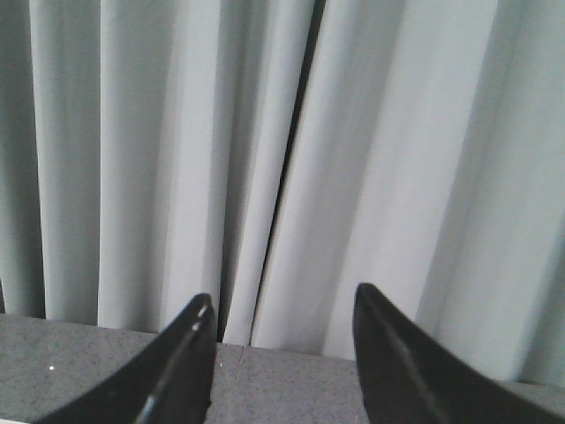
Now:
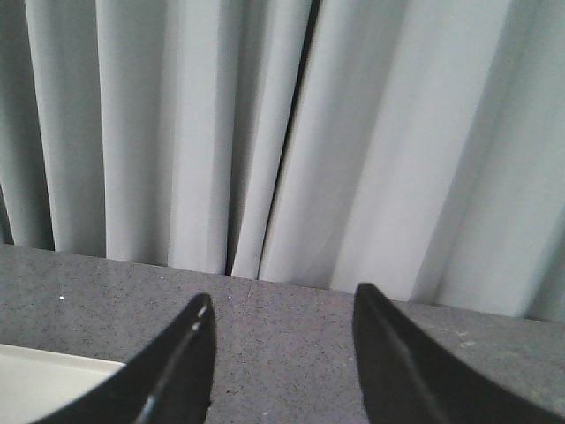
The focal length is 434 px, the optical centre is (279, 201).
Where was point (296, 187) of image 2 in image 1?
[286, 252]
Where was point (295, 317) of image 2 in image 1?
[287, 385]
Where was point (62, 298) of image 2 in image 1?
[52, 368]
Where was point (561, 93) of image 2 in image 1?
[532, 162]
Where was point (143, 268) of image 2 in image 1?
[134, 336]
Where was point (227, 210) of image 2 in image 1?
[219, 275]
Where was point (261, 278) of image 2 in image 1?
[253, 345]
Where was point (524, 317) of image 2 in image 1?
[517, 381]
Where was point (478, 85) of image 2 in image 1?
[453, 156]
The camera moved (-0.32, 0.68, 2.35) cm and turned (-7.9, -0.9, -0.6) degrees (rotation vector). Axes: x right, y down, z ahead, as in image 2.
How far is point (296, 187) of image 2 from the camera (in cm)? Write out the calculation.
Same point in image 1: (286, 252)
Lens distortion: small
Corrected for the turn = (286, 252) rotated by (7.9, 0.9, 0.6) degrees = (293, 192)
Disparity in y = 192 − 187 = 5 px, too small to triangulate
Estimated depth ≈ 60.0 cm
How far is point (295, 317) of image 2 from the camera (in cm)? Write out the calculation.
Same point in image 1: (287, 385)
Lens distortion: small
Corrected for the turn = (287, 385) rotated by (7.9, 0.9, 0.6) degrees = (292, 318)
Disparity in x = 292 − 295 = -3 px, too small to triangulate
Estimated depth ≈ 60.4 cm
